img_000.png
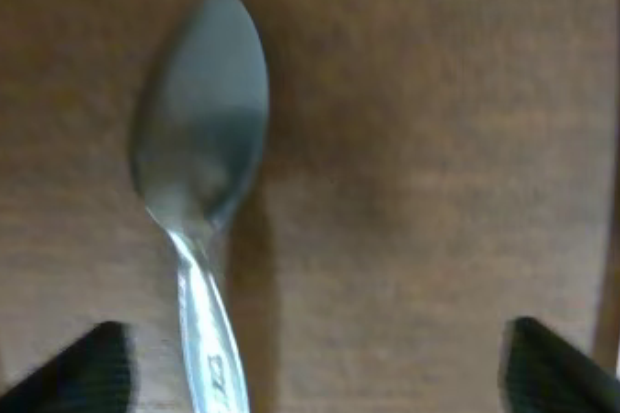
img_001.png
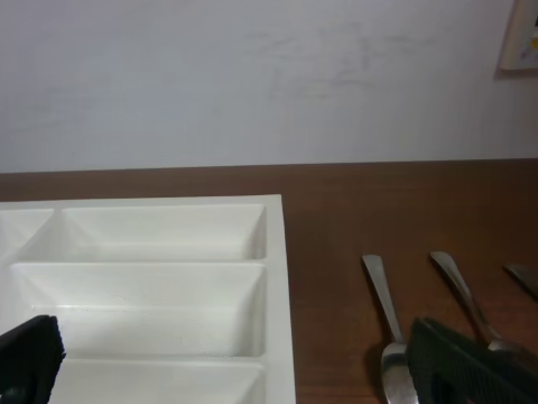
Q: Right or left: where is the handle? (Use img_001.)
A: right
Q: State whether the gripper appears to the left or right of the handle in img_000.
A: right
